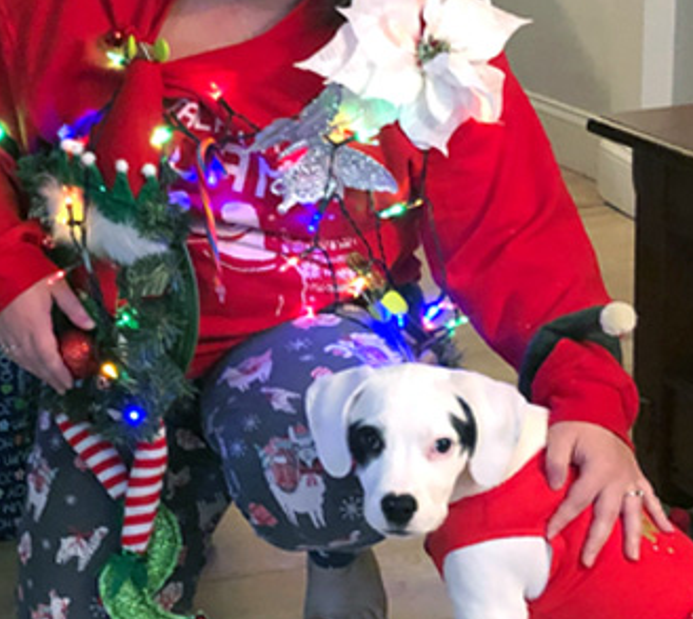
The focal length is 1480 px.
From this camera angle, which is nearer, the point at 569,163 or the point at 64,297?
the point at 64,297

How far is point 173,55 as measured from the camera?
1.36 m

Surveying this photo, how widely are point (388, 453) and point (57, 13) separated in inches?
22.1

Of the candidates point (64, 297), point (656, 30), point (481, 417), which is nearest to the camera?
point (481, 417)

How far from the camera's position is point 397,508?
3.48 ft

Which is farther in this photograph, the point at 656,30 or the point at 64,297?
the point at 656,30

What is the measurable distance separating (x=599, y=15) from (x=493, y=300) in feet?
5.93

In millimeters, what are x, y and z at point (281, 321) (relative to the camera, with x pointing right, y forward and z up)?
(-62, 1397, -11)

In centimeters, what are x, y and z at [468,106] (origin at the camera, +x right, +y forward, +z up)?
(10, 120, 17)

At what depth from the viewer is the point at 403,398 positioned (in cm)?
108

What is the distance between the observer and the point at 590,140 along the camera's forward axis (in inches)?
122

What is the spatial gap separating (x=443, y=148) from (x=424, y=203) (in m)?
0.14

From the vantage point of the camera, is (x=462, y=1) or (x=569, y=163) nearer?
(x=462, y=1)

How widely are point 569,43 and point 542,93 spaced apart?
18 cm

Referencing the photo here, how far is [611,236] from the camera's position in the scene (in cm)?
273

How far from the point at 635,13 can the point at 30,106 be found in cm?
164

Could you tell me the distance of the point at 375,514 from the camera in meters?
1.08

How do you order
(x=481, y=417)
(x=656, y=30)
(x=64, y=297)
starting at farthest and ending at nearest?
(x=656, y=30) → (x=64, y=297) → (x=481, y=417)

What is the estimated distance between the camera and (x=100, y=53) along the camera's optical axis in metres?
1.37

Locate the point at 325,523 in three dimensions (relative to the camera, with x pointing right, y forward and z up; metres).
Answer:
(-0.02, 1.28, -0.18)

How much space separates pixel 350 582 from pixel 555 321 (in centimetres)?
37

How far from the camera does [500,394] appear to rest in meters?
1.11

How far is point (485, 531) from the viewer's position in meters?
1.12
